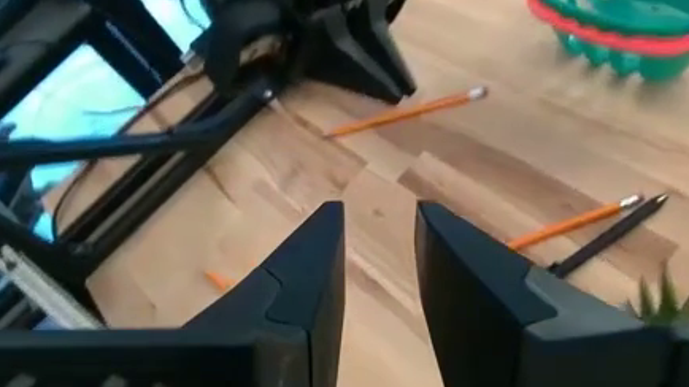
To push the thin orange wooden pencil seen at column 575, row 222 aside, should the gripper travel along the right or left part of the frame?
right
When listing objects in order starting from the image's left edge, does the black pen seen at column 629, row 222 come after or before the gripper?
after
